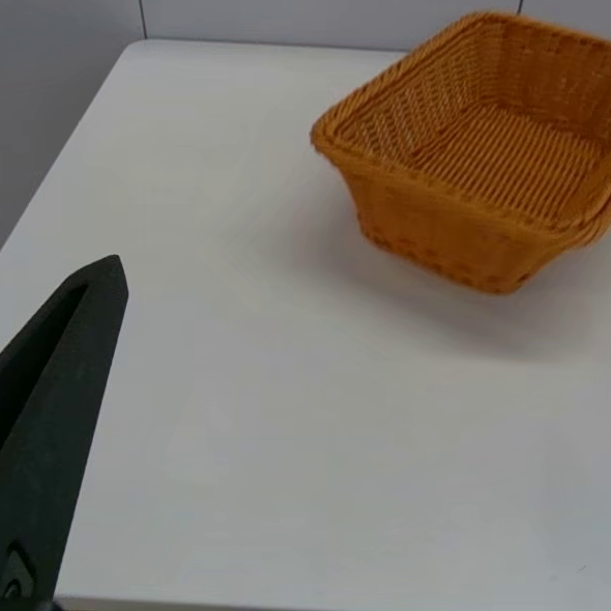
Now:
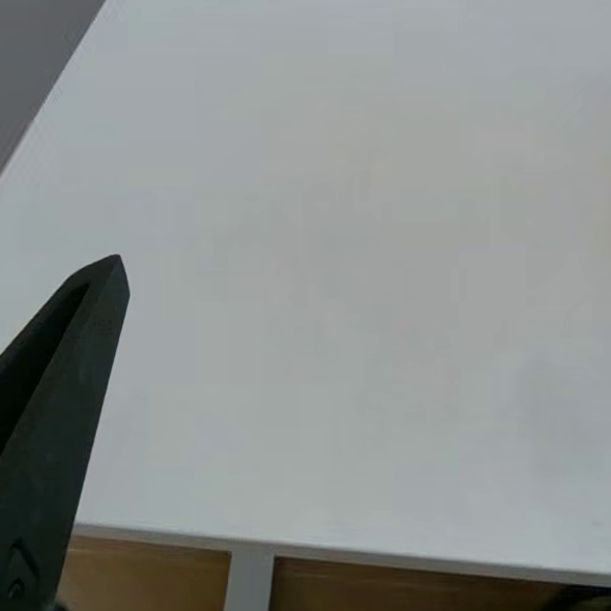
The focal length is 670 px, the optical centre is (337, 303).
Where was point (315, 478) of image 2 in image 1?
[293, 544]
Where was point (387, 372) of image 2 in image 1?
[359, 440]
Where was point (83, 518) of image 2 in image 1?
[69, 591]
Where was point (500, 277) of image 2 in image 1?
[461, 348]
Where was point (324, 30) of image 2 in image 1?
[293, 127]
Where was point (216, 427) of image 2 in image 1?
[198, 498]
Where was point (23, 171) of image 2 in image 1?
[11, 262]
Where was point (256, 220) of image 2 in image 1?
[232, 302]
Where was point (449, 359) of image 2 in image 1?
[417, 427]
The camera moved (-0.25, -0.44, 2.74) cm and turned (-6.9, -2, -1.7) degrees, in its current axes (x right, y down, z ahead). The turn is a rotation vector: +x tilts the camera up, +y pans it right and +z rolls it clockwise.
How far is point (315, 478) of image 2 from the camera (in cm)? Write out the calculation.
Same point in image 1: (293, 544)
Lens distortion: small
With the camera's turn undone = (293, 544) rotated by (6.9, 2, 1.7) degrees = (312, 455)
Shift in y = 455 − 478 = -23 px
Pixels from centre = 455 − 303 = 152 px
Depth = (focal length × move down − pixels from centre × move ahead) / shift = (670 × (-0.44) − 152 × 2.74) / (-23) = (-294.8 − 416.48) / (-23) = -711.28 / (-23) = 30.9 cm
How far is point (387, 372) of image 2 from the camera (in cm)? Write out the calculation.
Same point in image 1: (359, 440)
Lens distortion: small
With the camera's turn undone = (359, 440) rotated by (6.9, 2, 1.7) degrees = (379, 359)
Shift in y = 359 − 372 = -13 px
Pixels from centre = 359 − 303 = 56 px
Depth = (focal length × move down − pixels from centre × move ahead) / shift = (670 × (-0.44) − 56 × 2.74) / (-13) = (-294.8 − 153.44) / (-13) = -448.24 / (-13) = 34.5 cm
